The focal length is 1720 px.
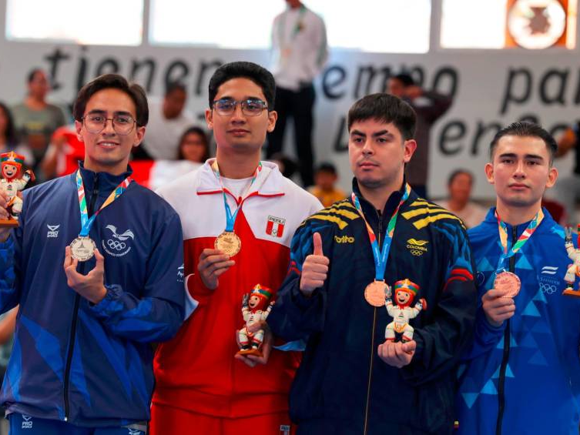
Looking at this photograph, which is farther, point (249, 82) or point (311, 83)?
point (311, 83)

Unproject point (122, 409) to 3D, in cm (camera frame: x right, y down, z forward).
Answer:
(-70, 80, 718)

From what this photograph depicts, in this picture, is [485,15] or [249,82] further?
[485,15]

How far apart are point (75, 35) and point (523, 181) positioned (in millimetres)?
18535

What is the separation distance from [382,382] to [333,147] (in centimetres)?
1792

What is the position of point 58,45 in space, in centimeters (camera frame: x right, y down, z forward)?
(-343, -256, 2561)

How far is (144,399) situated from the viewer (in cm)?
740

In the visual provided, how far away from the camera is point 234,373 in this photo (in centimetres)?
783

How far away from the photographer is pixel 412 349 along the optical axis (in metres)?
6.94

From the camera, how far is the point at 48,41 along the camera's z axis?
25770mm

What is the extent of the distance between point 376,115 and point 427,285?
889mm

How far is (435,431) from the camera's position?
7195mm

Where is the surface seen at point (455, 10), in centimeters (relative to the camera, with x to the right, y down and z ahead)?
(239, -299, 2487)

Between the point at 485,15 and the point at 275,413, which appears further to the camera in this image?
the point at 485,15

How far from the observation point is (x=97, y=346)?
7329mm

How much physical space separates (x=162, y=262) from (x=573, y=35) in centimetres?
1770

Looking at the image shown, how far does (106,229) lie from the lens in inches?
297

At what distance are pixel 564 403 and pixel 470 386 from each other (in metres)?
0.42

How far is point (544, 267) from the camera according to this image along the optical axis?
7796 millimetres

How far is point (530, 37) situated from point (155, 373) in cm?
1724

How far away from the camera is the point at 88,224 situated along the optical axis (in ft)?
24.2
